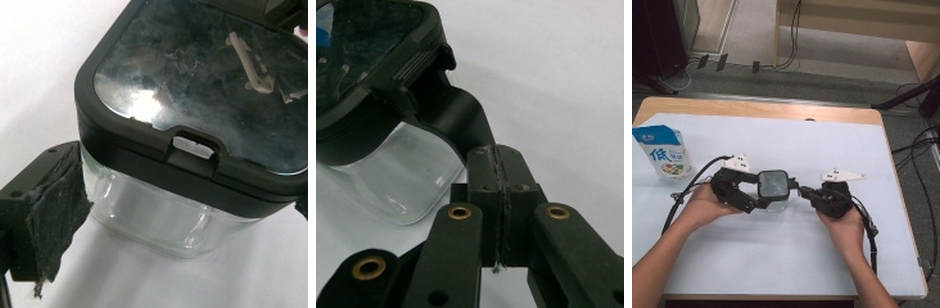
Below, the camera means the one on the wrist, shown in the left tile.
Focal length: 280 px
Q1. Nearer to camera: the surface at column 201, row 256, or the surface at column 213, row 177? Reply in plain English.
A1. Closer: the surface at column 213, row 177

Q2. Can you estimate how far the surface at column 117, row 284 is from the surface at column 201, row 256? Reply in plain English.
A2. ~0.044 m

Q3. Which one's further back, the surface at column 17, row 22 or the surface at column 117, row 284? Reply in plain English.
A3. That would be the surface at column 17, row 22.

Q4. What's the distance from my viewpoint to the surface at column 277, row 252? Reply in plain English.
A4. Looks like 0.149 m.

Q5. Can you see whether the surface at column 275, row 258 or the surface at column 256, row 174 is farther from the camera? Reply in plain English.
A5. The surface at column 275, row 258 is the more distant one.

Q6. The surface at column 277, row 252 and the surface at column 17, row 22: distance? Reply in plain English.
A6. Roughly 0.237 m.

